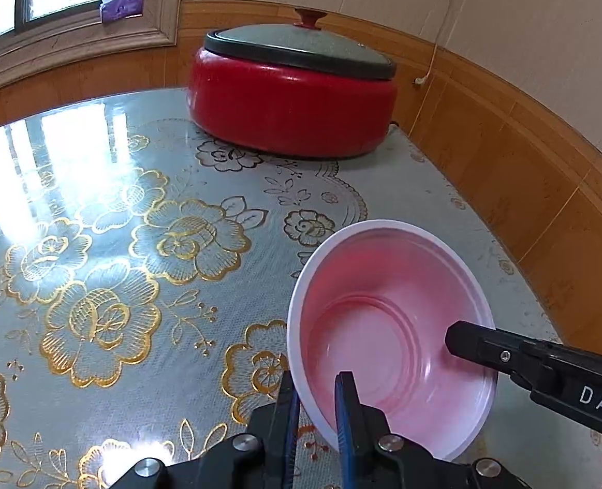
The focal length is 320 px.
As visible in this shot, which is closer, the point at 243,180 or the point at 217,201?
the point at 217,201

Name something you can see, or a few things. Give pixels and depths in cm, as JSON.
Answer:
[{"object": "pink plastic bowl", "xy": [391, 329], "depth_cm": 17.9}, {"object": "grey lid", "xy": [301, 45], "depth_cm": 34.6}]

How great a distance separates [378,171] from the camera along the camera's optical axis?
45.2 centimetres

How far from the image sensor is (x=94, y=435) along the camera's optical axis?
150 millimetres

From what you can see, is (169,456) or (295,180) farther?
(295,180)

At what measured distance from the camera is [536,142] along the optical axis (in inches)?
34.19

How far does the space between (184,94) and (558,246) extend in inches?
45.67

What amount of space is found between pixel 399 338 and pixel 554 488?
0.785 feet

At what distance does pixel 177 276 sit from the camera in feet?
0.84

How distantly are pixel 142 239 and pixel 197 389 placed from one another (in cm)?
15.7

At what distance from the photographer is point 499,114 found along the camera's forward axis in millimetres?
1008

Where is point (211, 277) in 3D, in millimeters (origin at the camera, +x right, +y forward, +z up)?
(-76, 262, -27)

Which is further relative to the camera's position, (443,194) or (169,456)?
(443,194)

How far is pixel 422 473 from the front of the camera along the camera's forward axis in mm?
56

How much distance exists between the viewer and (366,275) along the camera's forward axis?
17.3cm

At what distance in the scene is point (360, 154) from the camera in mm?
478

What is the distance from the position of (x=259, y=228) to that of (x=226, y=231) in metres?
0.03

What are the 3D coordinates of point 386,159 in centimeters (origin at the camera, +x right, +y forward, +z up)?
(13.5, 48.7, 14.0)
